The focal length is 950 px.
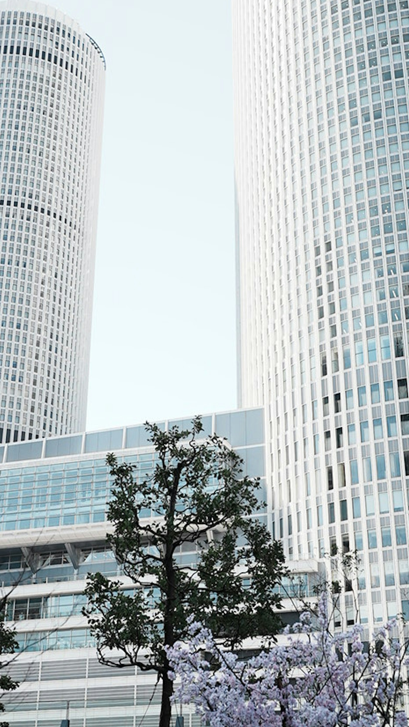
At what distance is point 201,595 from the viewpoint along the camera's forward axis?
27347 mm

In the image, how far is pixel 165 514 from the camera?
2910cm

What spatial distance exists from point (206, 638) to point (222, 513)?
1168cm

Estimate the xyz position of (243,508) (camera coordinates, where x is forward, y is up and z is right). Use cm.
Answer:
(2939, -466, 122)

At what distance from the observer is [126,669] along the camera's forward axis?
7773cm

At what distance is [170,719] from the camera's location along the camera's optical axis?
2666 cm

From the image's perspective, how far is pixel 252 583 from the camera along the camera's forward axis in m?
31.3

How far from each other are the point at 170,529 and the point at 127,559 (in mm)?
2002

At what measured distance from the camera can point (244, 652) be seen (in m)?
70.6

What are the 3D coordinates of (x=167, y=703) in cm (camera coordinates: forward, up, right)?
(2360, -869, -92)

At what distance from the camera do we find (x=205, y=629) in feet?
51.8

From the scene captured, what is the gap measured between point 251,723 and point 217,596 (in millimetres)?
15931

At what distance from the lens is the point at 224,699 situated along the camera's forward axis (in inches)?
507

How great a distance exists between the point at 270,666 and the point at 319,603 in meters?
2.63

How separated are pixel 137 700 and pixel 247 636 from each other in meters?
50.2

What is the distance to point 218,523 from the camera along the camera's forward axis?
29737mm

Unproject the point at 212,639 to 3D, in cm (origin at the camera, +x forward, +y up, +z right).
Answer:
(1840, -550, 17)
